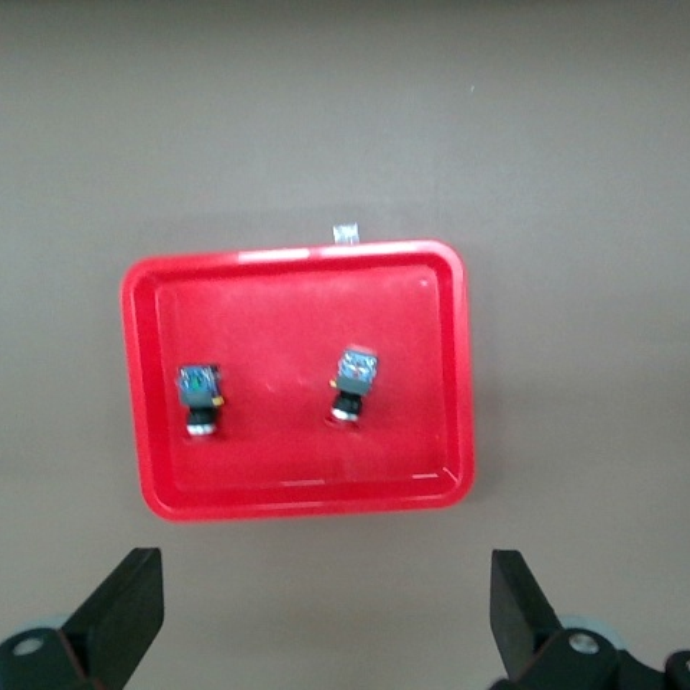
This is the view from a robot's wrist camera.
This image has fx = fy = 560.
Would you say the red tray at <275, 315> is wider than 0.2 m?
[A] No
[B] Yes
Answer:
[B]
